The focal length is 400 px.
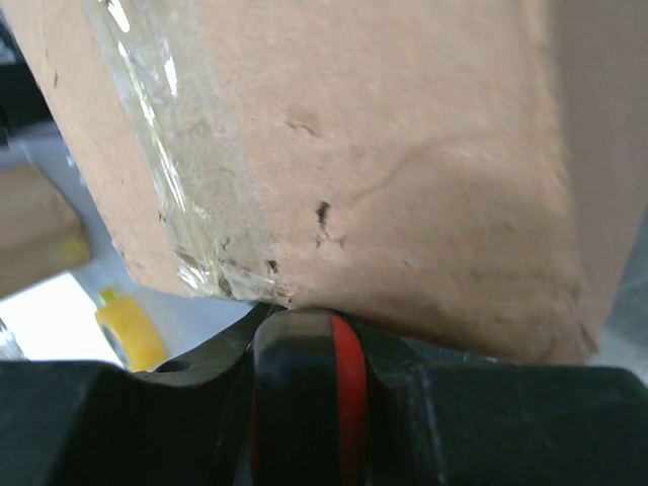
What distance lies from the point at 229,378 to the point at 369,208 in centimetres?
4.3

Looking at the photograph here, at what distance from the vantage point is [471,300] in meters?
0.082

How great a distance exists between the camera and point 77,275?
2.697ft

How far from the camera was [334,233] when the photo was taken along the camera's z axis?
93 millimetres

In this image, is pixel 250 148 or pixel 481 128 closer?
pixel 481 128

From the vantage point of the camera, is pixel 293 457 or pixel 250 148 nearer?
pixel 293 457

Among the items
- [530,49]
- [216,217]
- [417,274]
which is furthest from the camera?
[216,217]

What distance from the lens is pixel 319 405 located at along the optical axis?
68 mm

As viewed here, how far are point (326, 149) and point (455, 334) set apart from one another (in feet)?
0.162

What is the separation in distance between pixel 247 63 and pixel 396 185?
0.142 feet

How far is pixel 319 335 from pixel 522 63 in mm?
57

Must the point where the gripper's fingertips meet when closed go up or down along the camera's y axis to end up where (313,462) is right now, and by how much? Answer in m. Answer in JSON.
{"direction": "down", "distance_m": 0.019}

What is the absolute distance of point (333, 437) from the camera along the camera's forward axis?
0.067 metres

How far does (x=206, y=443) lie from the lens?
0.164 feet

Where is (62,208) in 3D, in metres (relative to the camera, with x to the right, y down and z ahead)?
(-0.399, -0.048, 0.584)

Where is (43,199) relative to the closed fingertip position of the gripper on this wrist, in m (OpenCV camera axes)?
(-0.423, -0.079, 0.435)

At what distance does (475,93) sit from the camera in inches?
2.58

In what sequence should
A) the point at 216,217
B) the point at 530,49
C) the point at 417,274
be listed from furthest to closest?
the point at 216,217
the point at 417,274
the point at 530,49

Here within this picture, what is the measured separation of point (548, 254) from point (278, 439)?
0.187 feet

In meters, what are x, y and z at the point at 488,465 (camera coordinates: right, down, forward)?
(0.011, 0.016, 0.029)

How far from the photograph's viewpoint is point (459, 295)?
0.083m

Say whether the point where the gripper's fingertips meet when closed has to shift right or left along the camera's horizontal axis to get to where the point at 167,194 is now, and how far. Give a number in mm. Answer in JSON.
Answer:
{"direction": "left", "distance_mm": 48}

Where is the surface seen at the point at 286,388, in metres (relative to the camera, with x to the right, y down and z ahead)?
(-0.008, 0.025, 0.067)

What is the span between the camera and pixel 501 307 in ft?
0.261

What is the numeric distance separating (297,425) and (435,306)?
0.039m

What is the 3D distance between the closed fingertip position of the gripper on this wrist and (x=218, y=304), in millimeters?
258
